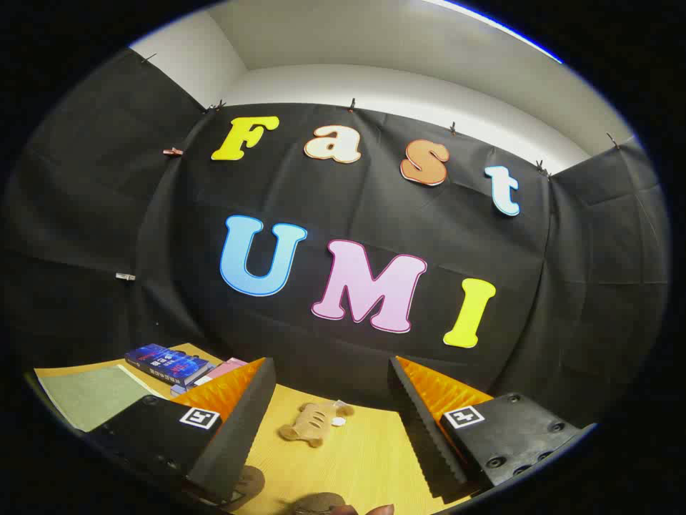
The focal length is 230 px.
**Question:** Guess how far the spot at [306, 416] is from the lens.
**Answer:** Depth: 0.475m.

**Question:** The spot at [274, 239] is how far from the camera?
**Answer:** 0.873m or so.

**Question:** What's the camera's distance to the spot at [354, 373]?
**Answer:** Its depth is about 0.785m.

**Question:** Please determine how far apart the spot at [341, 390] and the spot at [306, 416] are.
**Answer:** Best guess: 0.333m.

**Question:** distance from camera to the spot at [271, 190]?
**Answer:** 0.900m, roughly.

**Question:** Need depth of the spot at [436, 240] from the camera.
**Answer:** 0.837m from the camera.

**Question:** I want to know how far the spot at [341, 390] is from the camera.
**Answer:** Close to 0.775m.

